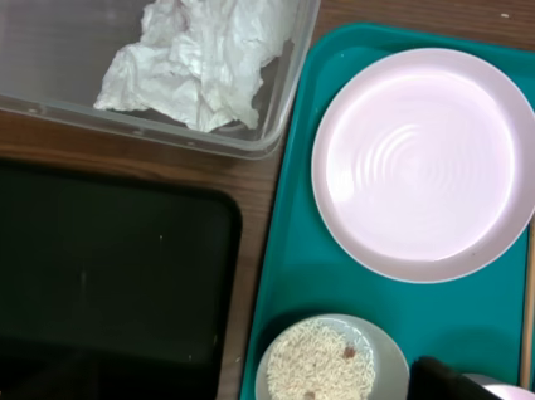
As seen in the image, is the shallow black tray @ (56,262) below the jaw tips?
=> no
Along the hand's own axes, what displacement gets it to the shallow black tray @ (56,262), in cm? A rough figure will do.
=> left by 17 centimetres; down by 11 centimetres; forward by 23 centimetres
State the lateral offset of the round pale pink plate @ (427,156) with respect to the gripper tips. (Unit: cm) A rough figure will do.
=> right by 14 centimetres
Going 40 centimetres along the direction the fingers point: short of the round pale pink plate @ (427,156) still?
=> no
